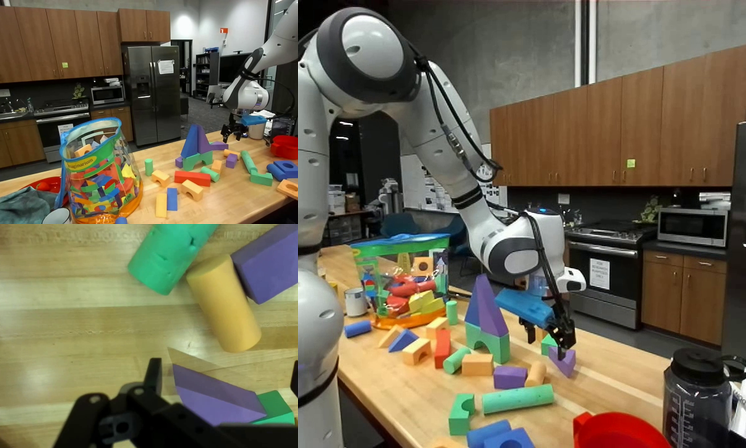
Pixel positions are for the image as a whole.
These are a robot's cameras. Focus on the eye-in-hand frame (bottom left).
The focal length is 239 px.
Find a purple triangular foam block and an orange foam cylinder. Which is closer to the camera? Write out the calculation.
Purple triangular foam block: pixel (215, 398), depth ≈ 22.8 cm
Orange foam cylinder: pixel (224, 303), depth ≈ 18.1 cm
Comparison: 18.1 < 22.8
Closer to the camera: orange foam cylinder
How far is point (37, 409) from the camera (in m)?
0.253
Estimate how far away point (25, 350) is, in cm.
22.2
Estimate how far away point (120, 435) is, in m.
0.112
